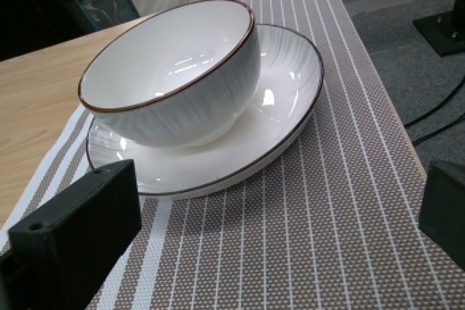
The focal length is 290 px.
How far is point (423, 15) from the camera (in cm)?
136.7
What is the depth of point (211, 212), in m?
0.182
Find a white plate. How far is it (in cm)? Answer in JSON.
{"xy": [186, 172], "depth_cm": 19.9}
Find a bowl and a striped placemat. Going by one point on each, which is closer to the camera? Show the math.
Bowl: pixel (168, 81), depth ≈ 23.4 cm
Striped placemat: pixel (304, 240), depth ≈ 15.3 cm
Compare the depths: 15.3 < 23.4
Answer: striped placemat
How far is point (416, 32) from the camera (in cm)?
130.0
